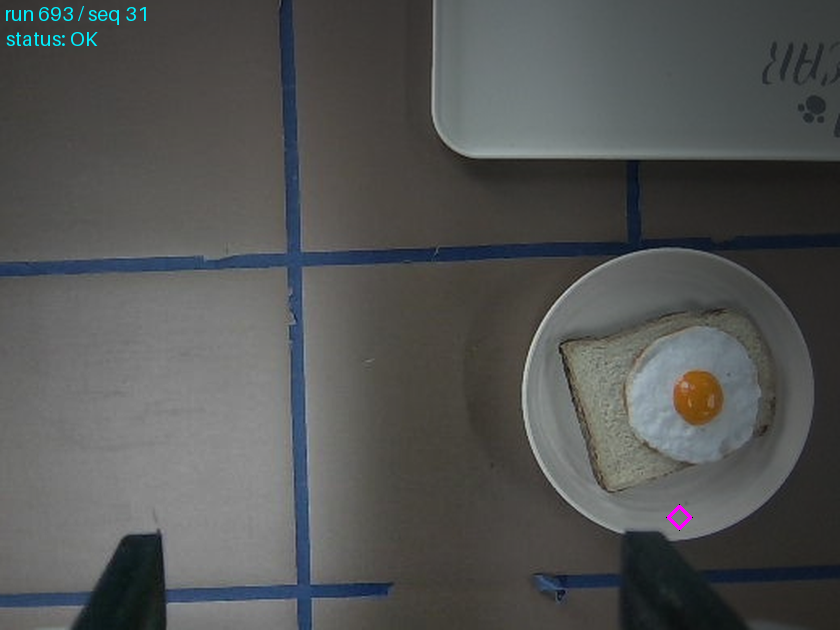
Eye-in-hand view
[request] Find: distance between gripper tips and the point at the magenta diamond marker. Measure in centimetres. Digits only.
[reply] 43.4
